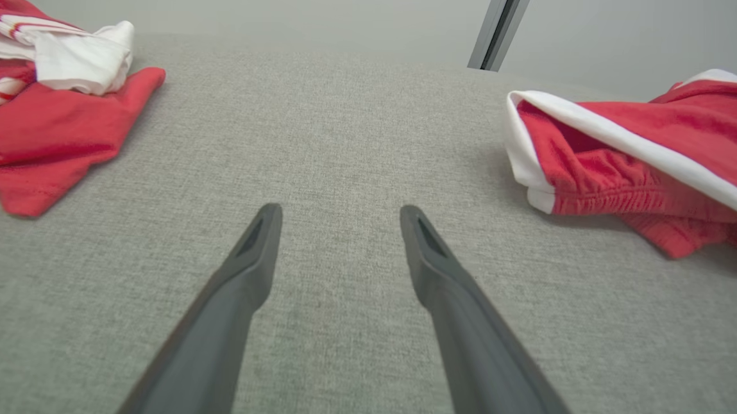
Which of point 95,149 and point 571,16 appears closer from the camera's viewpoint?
point 95,149

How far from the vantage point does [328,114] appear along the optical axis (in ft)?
0.77

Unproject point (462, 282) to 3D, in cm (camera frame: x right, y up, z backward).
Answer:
(2.2, -1.8, -7.6)

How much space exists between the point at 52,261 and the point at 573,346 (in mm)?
232

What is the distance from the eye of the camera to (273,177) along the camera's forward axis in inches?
7.05

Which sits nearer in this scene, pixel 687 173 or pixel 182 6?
pixel 687 173

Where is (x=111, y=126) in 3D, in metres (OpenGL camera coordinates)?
(-0.150, 0.047, -0.170)

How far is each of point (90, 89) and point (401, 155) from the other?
19.7 centimetres

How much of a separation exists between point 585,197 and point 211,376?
0.18 meters

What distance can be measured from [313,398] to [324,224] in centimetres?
7.7

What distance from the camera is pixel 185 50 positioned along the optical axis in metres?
0.30

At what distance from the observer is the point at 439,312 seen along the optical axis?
2.95 inches

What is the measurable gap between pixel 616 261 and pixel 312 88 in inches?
9.49

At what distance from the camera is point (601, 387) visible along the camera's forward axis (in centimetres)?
13.0

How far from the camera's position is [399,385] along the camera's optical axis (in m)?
0.12

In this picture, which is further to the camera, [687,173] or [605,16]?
[605,16]

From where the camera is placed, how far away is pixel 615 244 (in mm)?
179

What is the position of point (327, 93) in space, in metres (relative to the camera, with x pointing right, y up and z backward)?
(-0.034, 0.095, -0.259)

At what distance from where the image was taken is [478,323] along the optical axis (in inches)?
2.60

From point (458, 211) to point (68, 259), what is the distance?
19.3 cm

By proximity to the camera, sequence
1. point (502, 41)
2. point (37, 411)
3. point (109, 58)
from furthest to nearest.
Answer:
1. point (502, 41)
2. point (109, 58)
3. point (37, 411)

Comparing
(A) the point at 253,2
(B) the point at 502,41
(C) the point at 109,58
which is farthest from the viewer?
(B) the point at 502,41

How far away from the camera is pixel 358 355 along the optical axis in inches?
4.89
